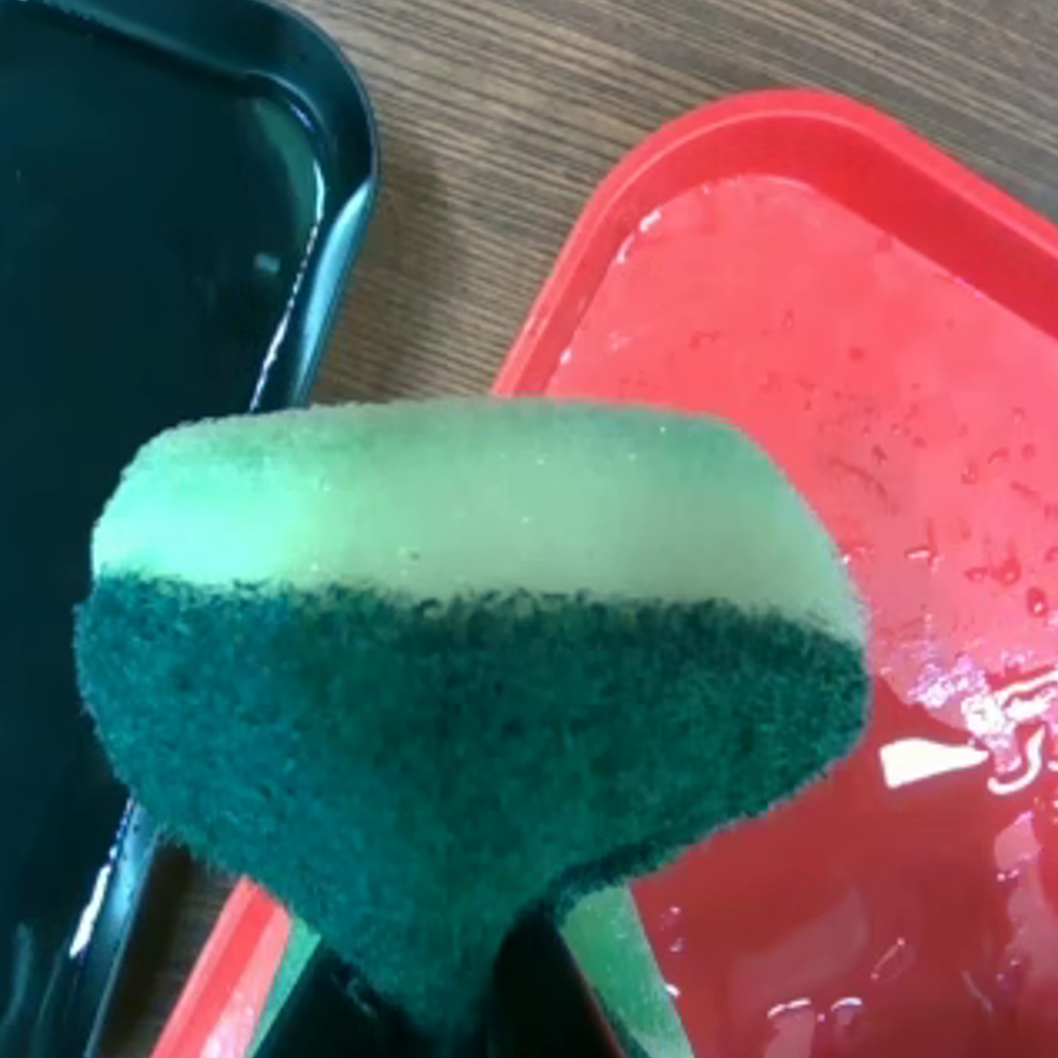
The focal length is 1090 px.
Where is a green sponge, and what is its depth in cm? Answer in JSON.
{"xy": [472, 622], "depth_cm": 6.9}
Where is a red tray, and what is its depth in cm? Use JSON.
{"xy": [1029, 912], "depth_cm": 28.1}
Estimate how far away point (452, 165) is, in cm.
22.4
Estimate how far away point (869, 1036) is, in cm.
28.3
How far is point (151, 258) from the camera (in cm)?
21.7
